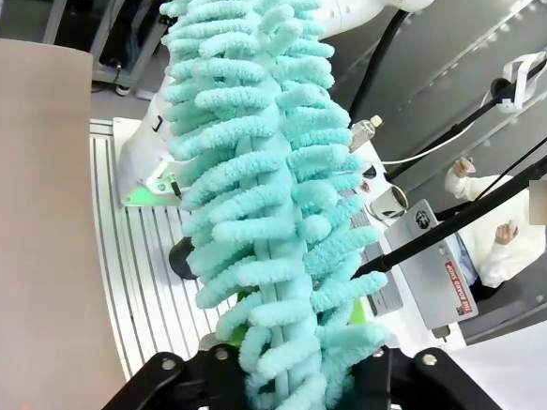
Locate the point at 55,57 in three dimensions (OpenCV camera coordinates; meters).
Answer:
(-0.525, -0.361, 0.647)

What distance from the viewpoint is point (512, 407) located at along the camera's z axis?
46.9 cm

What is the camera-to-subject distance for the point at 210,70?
11.8 cm

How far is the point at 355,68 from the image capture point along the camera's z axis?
2.746m

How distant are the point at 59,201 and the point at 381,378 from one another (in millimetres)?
542

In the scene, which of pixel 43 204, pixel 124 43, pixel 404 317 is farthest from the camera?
pixel 124 43

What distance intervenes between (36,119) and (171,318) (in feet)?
1.527

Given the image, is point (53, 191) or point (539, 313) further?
point (539, 313)

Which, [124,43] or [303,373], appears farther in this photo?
[124,43]

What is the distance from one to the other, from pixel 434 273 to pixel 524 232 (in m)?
0.704

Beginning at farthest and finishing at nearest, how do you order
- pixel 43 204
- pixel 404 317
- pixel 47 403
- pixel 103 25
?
pixel 103 25, pixel 404 317, pixel 43 204, pixel 47 403

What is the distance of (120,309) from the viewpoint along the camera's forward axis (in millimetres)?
550

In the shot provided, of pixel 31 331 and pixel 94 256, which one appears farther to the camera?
pixel 94 256

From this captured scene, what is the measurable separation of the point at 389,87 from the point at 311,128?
2.622 metres

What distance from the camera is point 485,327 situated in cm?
200.2

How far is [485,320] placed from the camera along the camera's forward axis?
2004mm

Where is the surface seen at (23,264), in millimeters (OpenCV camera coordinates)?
(-351, 77, 380)

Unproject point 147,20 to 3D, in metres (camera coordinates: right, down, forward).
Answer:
(-0.780, -1.146, 1.786)

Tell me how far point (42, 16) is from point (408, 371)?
8.616ft

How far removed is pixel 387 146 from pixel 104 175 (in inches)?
88.90

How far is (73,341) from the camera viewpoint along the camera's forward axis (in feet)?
1.208

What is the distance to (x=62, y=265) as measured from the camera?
421 mm

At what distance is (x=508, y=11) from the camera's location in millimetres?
1695
